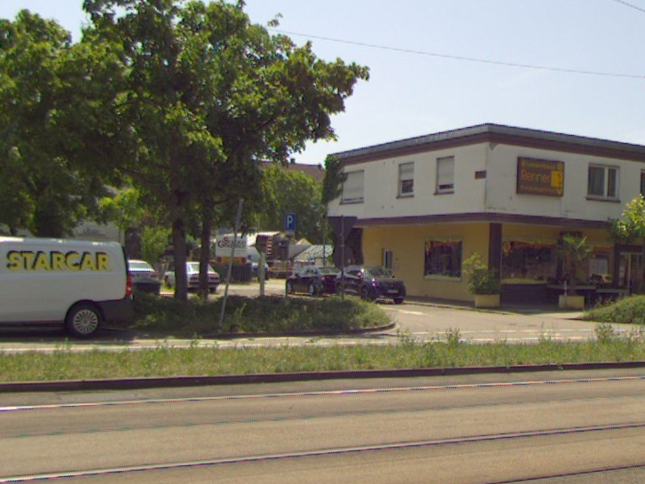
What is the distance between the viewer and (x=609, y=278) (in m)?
39.2

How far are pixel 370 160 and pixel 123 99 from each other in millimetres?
20841

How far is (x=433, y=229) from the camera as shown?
40.9 metres

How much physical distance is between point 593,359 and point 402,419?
624 centimetres

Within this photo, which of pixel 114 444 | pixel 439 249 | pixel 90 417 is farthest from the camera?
pixel 439 249

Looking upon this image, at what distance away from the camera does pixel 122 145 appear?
71.5ft

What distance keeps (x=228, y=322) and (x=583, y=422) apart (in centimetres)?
1199

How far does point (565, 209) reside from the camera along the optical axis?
119ft

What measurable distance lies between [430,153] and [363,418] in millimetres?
29616

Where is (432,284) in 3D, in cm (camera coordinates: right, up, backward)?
(521, -195, -4081)

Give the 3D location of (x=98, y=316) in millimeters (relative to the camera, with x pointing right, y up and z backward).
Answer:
(-4527, -1488, -18265)

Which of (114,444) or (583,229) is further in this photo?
(583,229)

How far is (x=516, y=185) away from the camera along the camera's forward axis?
115ft

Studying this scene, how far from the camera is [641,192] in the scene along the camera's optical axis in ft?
126

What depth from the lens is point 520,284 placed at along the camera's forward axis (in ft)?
124

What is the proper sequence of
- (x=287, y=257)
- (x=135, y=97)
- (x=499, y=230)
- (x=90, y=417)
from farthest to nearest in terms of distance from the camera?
1. (x=287, y=257)
2. (x=499, y=230)
3. (x=135, y=97)
4. (x=90, y=417)

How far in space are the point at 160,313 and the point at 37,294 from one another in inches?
145

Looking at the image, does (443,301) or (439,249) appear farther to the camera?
(439,249)

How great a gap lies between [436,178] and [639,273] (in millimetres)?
9391

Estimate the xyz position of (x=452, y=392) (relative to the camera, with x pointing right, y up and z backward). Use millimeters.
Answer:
(1621, -1790, -10609)

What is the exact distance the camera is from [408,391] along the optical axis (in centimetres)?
1063

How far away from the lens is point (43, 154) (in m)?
22.0

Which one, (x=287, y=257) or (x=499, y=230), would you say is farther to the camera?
(x=287, y=257)
